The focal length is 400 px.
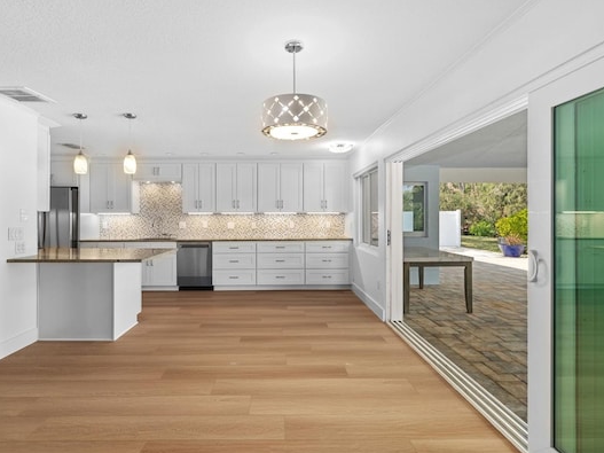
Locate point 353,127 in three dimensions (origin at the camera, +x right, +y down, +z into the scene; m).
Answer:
(0.63, -1.22, 4.95)

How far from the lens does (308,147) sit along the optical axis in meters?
6.21

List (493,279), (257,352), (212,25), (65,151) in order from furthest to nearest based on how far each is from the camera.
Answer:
1. (493,279)
2. (65,151)
3. (257,352)
4. (212,25)

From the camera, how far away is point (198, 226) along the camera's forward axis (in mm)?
7398

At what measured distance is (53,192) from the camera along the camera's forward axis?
6.51 metres

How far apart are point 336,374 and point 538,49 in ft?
8.37

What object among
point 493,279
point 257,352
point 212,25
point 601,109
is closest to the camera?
point 601,109

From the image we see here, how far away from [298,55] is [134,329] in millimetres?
3497

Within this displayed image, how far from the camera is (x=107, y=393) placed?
281 centimetres

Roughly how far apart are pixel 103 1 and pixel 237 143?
385 cm

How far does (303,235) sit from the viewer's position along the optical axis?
298 inches

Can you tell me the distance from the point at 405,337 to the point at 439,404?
4.69 ft

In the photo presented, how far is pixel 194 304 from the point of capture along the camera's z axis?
5848 mm

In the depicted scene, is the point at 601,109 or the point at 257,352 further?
the point at 257,352

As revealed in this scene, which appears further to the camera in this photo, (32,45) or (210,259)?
(210,259)

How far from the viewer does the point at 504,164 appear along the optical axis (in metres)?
8.20

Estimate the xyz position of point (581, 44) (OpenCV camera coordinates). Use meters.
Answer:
(1.19, -0.78, 1.77)

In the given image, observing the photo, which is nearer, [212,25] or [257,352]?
[212,25]

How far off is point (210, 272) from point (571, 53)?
6.00m

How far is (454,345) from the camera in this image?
13.1 feet

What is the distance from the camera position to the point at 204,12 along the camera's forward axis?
7.02 ft

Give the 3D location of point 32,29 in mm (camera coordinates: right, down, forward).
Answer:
(-1588, -1162, 2264)

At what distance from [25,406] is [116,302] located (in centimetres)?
158
